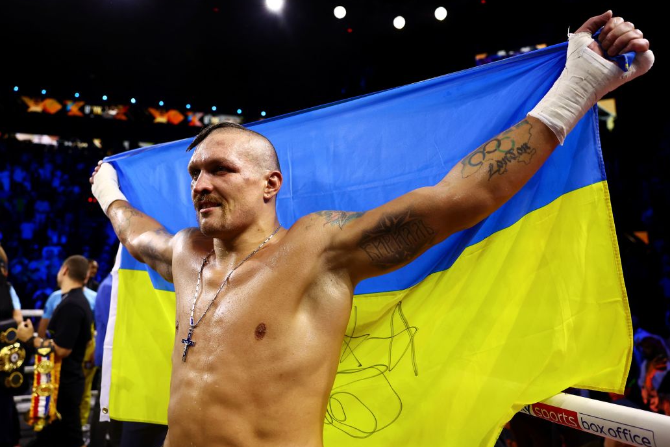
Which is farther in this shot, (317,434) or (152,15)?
(152,15)

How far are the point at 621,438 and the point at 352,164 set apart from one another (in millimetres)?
1199

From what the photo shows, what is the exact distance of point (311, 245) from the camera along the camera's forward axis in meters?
1.56

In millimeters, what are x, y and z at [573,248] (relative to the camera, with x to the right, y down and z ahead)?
(703, 74, 1652)

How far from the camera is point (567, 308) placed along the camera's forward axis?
163cm

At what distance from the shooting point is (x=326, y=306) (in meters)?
1.52

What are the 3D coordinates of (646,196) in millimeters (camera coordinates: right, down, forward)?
(4331, -375, 7806)

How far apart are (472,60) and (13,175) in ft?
26.8

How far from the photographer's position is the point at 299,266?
154 centimetres

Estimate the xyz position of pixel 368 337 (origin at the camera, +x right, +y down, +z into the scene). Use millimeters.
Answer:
(113, 387, 1892)

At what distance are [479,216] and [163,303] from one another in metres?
1.54

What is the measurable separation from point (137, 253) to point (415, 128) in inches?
45.8

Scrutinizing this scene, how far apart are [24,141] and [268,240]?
10221mm

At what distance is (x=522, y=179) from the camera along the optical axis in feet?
4.72

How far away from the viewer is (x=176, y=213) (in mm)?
2483

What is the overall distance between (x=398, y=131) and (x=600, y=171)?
0.67 m

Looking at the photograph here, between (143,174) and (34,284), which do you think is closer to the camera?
(143,174)

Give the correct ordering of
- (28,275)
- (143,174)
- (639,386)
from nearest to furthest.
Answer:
(143,174)
(639,386)
(28,275)

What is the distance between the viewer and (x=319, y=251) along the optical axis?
5.07 ft

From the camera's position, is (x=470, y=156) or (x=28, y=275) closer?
(x=470, y=156)

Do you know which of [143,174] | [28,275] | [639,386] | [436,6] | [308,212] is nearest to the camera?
[308,212]

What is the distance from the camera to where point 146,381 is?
7.76 ft

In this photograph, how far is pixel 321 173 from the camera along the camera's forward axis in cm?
214
